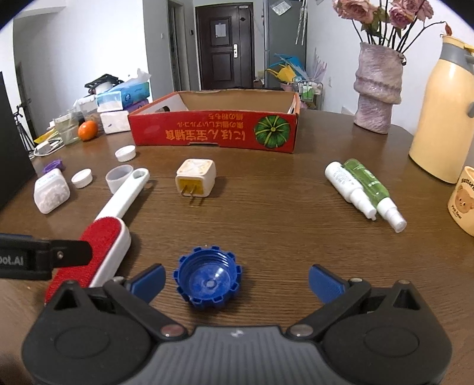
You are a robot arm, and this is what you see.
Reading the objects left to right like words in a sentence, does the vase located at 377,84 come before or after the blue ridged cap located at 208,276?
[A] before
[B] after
B
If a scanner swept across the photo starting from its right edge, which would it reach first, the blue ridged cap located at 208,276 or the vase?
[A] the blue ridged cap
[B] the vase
B
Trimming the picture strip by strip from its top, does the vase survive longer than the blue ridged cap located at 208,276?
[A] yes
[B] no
B
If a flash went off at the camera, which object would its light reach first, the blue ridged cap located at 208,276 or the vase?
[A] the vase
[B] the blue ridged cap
B
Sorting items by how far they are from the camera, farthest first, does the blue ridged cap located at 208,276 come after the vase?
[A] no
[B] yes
B
